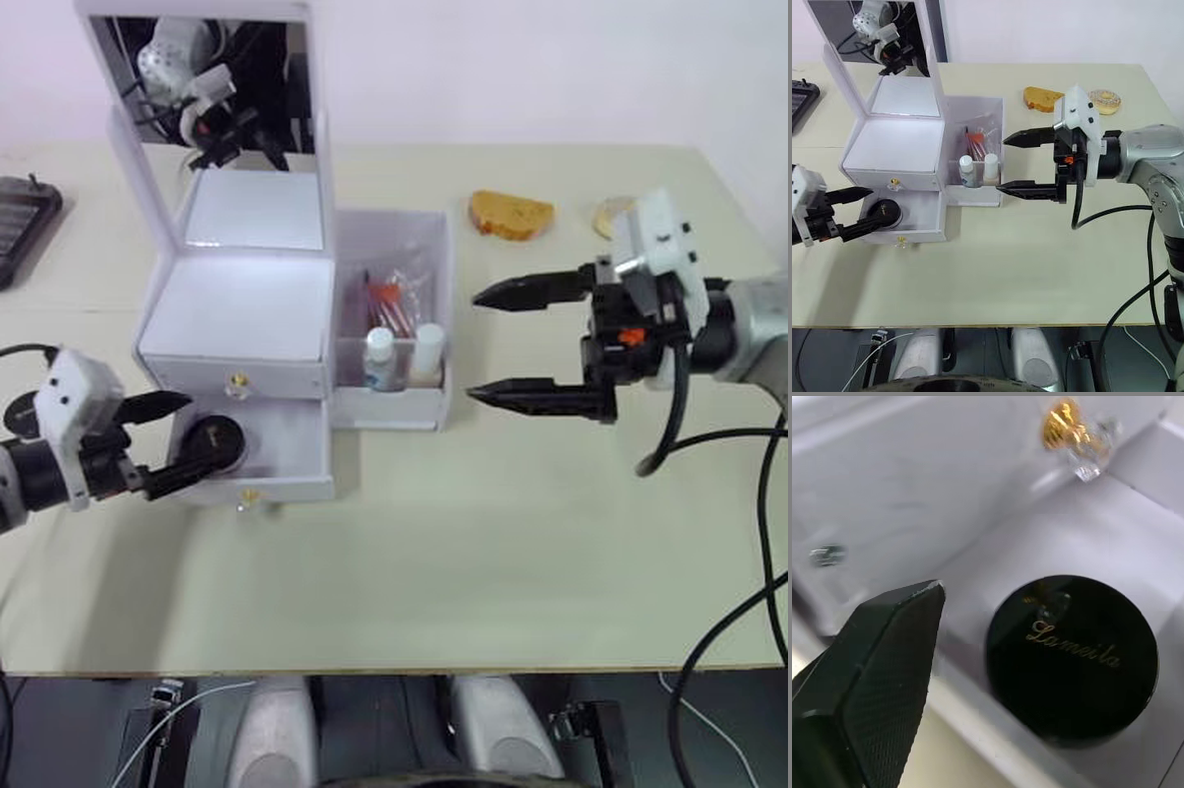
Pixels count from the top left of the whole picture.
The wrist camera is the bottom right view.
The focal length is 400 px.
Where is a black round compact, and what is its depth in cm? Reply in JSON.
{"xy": [1071, 660], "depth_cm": 9.5}
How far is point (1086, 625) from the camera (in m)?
0.101
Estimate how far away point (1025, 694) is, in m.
0.090
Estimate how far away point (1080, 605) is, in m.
0.103
